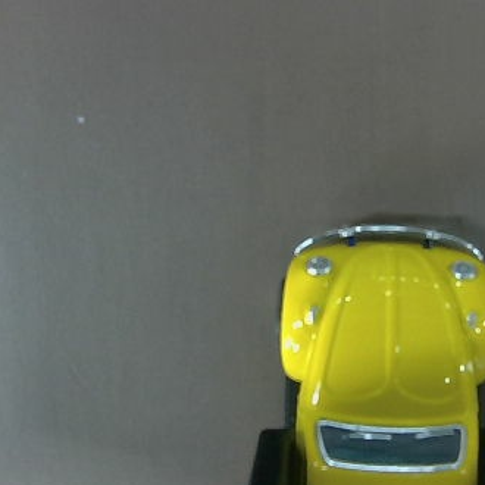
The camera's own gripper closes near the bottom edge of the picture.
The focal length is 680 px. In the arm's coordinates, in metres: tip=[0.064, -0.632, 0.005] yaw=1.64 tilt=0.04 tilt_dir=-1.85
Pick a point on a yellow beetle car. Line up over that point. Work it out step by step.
Yellow beetle car: pixel (390, 310)
Where the gripper would land: (383, 469)
Error right in the image ~ 0.000 m
Error up in the image ~ 0.043 m
Image right, in the arm's axes = (cos(yaw), sin(yaw)) = (cos(1.64), sin(1.64)) = (-0.069, 0.998)
Image up, in the arm's axes = (-sin(yaw), cos(yaw)) = (-0.998, -0.069)
Move = error right * image right + error up * image up = 0.000 * (-0.069, 0.998) + 0.043 * (-0.998, -0.069) = (-0.043, -0.003) m
New position = tip + move = (0.064, -0.632) + (-0.043, -0.003) = (0.021, -0.635) m
Length of the move = sqrt((-0.043)**2 + (-0.003)**2) = 0.043 m
Lined up already (within 0.02 m)? 0.043 >= 0.02, so no
